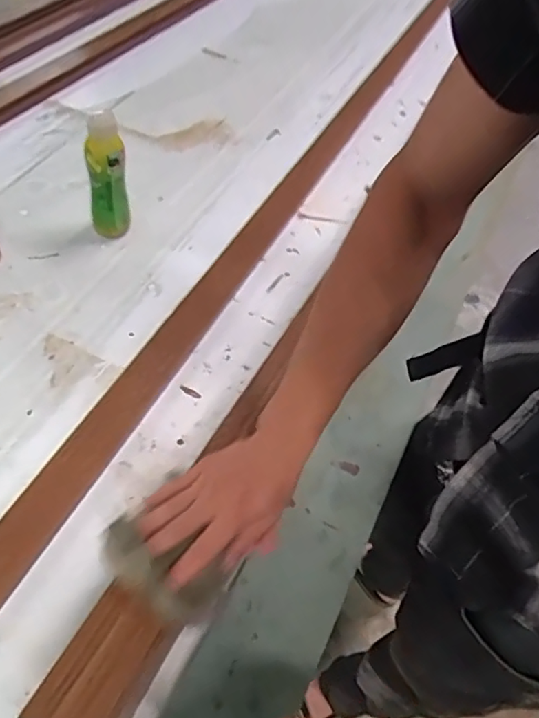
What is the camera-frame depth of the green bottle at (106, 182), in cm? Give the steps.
Edges: (99, 110), (114, 239)
Physical size parallel to the image plane ~ 19.1 cm
Size in the image = sqrt((114 - 99)**2 + (239 - 110)**2) = 130 px
Focal length ~ 550 px
Depth = focal length * physical size / size in the image = 550 * 19.1 / 130 = 80.8 cm
